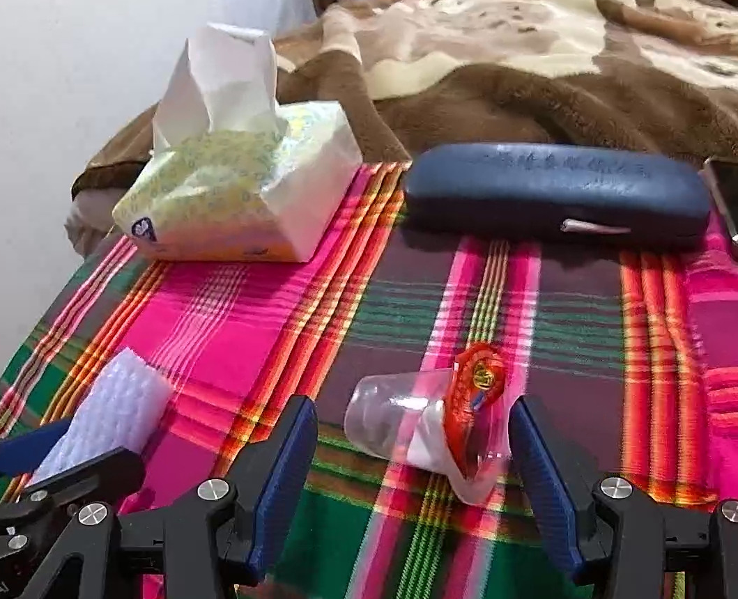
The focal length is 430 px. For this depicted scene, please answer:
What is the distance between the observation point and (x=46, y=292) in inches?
38.90

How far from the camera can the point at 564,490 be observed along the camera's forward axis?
0.240 ft

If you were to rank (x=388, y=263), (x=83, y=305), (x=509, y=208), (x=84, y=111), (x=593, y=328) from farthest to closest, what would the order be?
(x=84, y=111) → (x=83, y=305) → (x=388, y=263) → (x=509, y=208) → (x=593, y=328)

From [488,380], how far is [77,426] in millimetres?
159

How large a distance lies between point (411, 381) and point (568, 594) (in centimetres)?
8.0

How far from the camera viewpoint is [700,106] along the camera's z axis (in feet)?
0.88

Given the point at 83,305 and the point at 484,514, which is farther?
the point at 83,305

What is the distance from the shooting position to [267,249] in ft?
0.70

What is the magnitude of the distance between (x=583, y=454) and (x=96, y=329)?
10.76 inches

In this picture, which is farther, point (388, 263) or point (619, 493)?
point (388, 263)

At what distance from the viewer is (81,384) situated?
0.20m

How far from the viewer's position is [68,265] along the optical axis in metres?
1.05

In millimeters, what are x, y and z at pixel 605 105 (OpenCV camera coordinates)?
(193, -163, 291)

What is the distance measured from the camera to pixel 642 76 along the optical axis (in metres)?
0.30

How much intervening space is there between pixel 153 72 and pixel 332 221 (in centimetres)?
142.5

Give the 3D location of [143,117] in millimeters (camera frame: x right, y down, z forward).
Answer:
(-367, -288, 577)

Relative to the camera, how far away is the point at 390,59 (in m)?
0.57

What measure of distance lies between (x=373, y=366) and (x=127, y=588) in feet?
0.39

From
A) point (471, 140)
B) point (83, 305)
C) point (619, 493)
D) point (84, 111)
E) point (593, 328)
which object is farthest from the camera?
point (84, 111)

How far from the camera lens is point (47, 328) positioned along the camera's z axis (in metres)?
0.26

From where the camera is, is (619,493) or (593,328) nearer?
(619,493)

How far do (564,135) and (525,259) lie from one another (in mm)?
193

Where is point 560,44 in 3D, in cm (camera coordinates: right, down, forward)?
(26.0, -35.9, 48.0)
